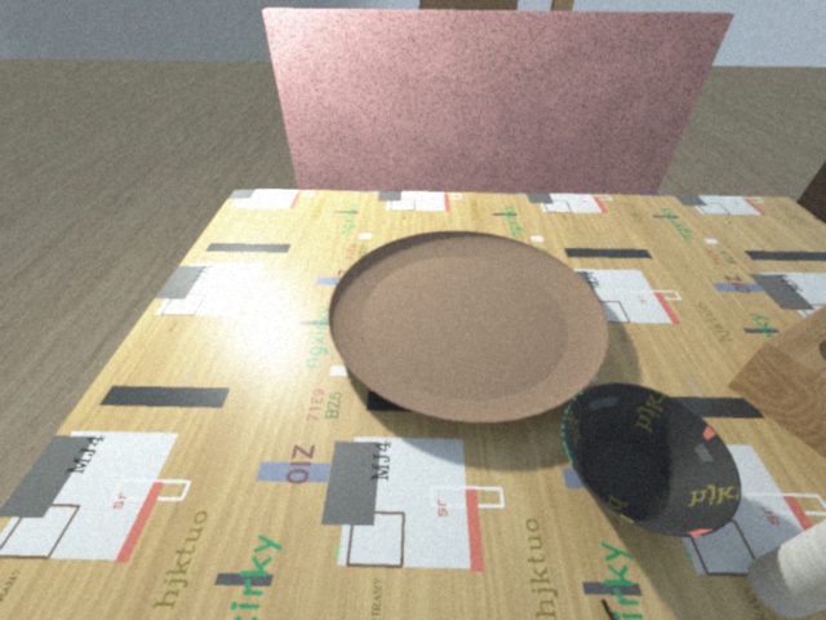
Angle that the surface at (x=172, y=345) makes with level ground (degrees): 0 degrees
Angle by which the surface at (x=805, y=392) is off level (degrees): 90 degrees
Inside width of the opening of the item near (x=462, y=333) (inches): 9 in
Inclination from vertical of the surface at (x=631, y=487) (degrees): 90 degrees
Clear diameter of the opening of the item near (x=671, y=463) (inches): 3 in
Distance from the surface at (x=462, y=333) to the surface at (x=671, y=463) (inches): 6 in
